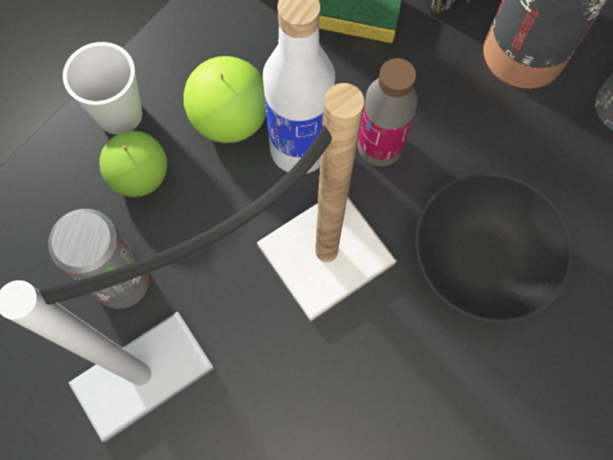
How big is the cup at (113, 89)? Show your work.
True size ≈ 8.7 cm
Edge pixels: (77, 51), (140, 118)
Apparent size = √((140 - 77)² + (118 - 51)²) = 92 px
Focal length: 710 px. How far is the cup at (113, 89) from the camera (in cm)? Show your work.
Depth = focal length × true size / apparent size = 710 × 8.7 / 92 = 67.1 cm
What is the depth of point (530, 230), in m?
0.678
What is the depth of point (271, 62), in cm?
57.1
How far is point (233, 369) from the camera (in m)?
0.650
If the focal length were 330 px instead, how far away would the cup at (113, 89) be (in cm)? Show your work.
Depth = focal length × true size / apparent size = 330 × 8.7 / 92 = 31.2 cm
